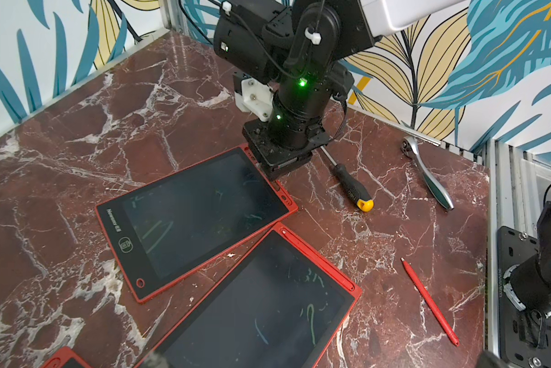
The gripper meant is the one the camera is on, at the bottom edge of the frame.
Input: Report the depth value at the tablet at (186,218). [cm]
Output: 41 centimetres
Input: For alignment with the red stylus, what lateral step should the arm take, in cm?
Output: 14 centimetres right
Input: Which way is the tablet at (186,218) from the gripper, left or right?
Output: Left
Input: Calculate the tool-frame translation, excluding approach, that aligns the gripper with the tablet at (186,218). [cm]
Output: 18 centimetres left and 13 centimetres down
